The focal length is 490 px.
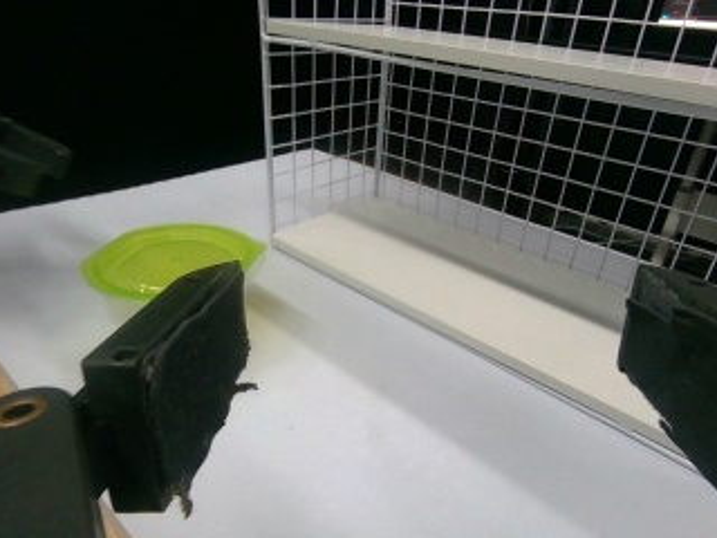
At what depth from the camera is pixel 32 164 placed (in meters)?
0.354

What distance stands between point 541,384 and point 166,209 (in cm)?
42.3

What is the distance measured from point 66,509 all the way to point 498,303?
1.205 feet

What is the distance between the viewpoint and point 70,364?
1.064 feet

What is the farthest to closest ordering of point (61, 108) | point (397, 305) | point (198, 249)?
1. point (61, 108)
2. point (397, 305)
3. point (198, 249)

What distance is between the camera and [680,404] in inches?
3.00

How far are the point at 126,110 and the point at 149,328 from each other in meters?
0.836

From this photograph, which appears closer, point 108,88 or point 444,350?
point 444,350

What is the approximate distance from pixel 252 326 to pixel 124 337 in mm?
307

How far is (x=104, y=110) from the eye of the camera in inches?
30.34

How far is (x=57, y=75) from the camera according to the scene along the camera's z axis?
717 mm

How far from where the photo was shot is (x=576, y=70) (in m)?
0.245

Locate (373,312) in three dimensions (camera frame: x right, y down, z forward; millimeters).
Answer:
(12, 35, 391)

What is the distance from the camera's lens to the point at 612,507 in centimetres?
24.5

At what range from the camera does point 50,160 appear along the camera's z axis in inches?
14.35

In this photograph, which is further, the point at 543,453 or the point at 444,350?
the point at 444,350

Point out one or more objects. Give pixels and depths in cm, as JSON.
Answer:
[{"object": "bowl", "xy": [173, 256], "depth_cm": 33.0}]

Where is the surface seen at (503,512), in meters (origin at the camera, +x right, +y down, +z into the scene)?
(0.073, 0.123, 0.242)
